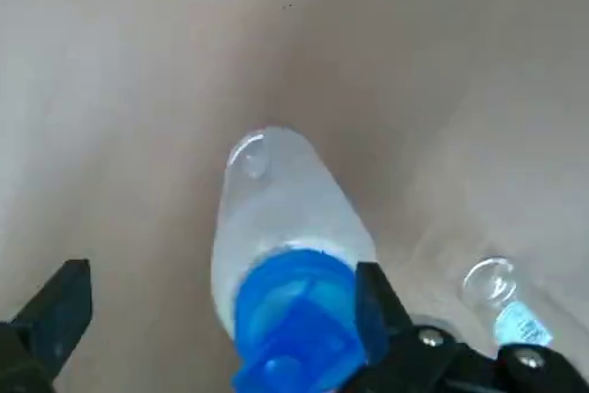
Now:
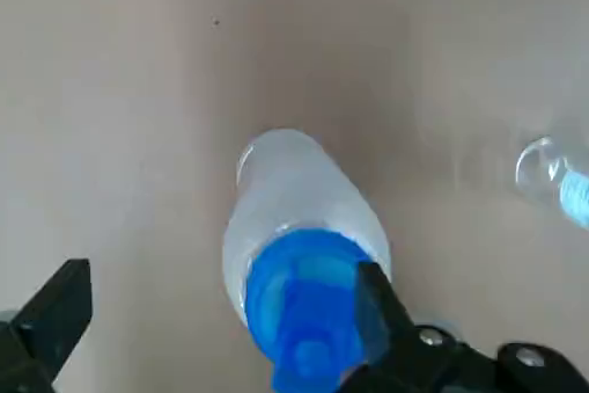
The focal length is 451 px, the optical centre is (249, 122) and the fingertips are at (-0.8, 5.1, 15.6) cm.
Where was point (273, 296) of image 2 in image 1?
[266, 309]
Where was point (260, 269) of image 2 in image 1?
[257, 281]
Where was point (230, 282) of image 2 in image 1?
[220, 286]
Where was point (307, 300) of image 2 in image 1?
[297, 320]
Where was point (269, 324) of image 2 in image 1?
[259, 332]
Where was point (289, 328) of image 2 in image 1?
[273, 340]
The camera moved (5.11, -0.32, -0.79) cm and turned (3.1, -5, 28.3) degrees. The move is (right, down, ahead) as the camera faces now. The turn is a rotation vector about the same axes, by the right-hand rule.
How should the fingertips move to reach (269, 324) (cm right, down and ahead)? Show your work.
Same point in image 1: (259, 332)
Lens distortion: small
With the camera's turn undone = (259, 332) rotated by (-3.1, 5, -28.3) degrees = (407, 324)
Shift in x = 407 − 269 = 138 px
Pixels from centre = 407 − 249 = 158 px
Depth = (focal length × move right − pixels from centre × move ahead) ÷ shift = (451 × 5.11 − 158 × (-0.79)) ÷ 138 = (2304.61 − (-124.82)) ÷ 138 = 2429.43 ÷ 138 = 17.6 cm
Right of the camera = (x − centre x) × depth ÷ focal length = (269 − 249) × 17.6 ÷ 451 = 0.8 cm
Down from the camera = (y − centre y) × depth ÷ focal length = (324 − 122) × 17.6 ÷ 451 = 7.9 cm
Offset = (right, down, depth) − fingertips = (0.8, 7.9, 17.6) − (-0.8, 5.1, 15.6) = (1.6, 2.8, 2.0) cm
Would closing now pinch that exact spot? no
